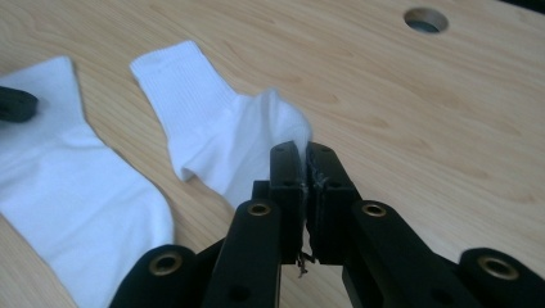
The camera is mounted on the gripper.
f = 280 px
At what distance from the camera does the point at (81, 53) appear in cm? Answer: 29.4 centimetres
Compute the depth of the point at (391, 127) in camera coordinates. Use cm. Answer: 24.5 centimetres
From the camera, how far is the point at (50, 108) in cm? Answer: 25.2 centimetres
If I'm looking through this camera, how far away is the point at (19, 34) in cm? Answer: 31.1 centimetres
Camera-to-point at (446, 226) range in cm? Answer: 20.1 centimetres
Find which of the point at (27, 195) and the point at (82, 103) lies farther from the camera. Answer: The point at (82, 103)
